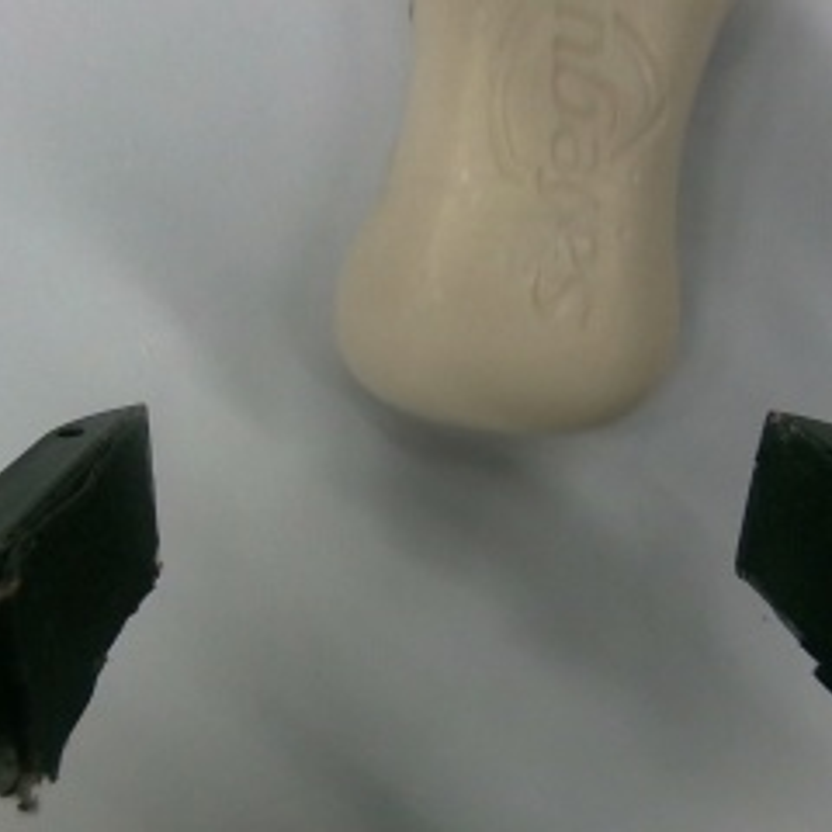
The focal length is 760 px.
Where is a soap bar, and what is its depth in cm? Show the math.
Position in the image: (511, 292)
Opposite edges: (388, 180), (673, 226)
Span in the image = √((673 - 388)² + (226 - 180)²) = 289 px
True span ≈ 4.0 cm
Distance from the camera = focal length × true span / span in the image = 760 × 4.0 / 289 = 10.5 cm
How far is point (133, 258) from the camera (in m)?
0.133
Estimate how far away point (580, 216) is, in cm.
9.9
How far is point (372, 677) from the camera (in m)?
0.154
